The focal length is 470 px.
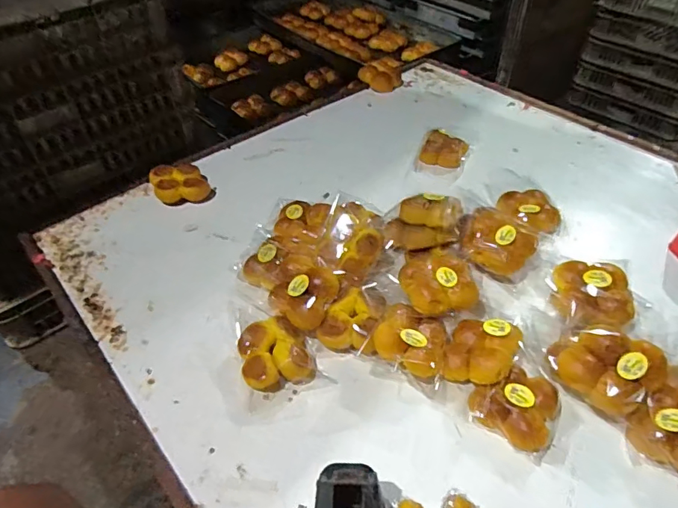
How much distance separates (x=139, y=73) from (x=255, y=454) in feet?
2.564

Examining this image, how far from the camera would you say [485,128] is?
1.127m

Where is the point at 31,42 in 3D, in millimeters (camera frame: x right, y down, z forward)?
(-526, -362, 808)

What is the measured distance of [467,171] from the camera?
3.436 feet

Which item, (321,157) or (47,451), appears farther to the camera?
(321,157)

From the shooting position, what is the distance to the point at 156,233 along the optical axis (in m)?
0.946

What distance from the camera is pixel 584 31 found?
153.4 centimetres

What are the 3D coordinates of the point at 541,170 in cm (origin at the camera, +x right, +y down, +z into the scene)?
(45.1, -18.6, 105.2)

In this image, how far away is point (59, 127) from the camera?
3.007 feet

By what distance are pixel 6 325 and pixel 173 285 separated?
18.31 inches

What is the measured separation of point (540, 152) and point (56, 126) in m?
1.025

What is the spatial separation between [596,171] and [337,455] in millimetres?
844

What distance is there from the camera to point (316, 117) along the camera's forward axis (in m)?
1.253

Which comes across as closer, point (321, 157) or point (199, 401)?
point (199, 401)

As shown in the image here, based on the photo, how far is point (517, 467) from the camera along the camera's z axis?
62.0 cm

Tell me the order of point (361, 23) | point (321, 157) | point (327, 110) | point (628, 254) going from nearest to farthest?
point (628, 254)
point (321, 157)
point (327, 110)
point (361, 23)

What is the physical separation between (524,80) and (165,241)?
1.232m

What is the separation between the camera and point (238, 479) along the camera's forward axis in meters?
0.628

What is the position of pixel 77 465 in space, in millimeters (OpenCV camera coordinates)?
(-494, 401, 894)

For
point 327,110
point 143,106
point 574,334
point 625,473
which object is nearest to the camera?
point 625,473

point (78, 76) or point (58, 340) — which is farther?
point (58, 340)

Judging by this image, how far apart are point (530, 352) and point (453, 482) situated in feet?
0.746

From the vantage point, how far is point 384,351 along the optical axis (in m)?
0.696
